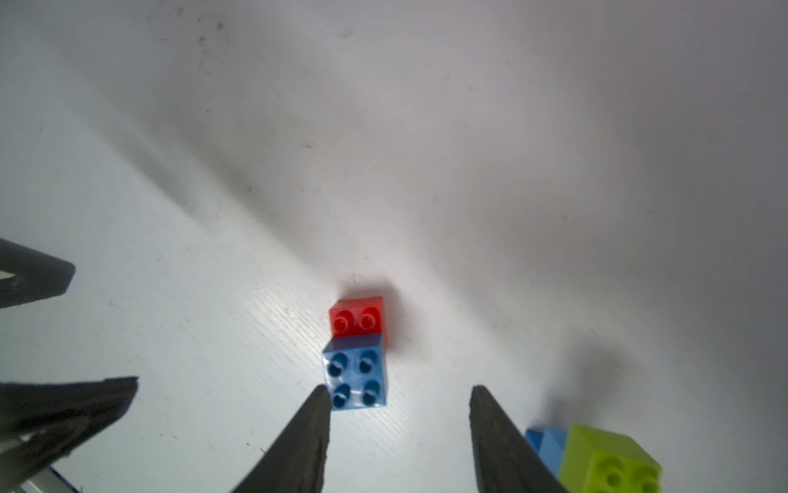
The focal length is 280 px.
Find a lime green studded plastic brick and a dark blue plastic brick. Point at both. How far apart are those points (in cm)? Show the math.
Lime green studded plastic brick: at (605, 464), depth ~ 12.5 cm
Dark blue plastic brick: at (354, 356), depth ~ 14.6 cm
Gap across the image ~ 12.3 cm
Depth gap = 14.6 - 12.5 = 2.1 cm
Distance = sqrt(gap across the image**2 + depth gap**2) = sqrt(12.3**2 + 2.1**2) = 12.5 cm
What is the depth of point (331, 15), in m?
0.169
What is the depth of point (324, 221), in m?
0.177
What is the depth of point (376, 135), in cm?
17.2
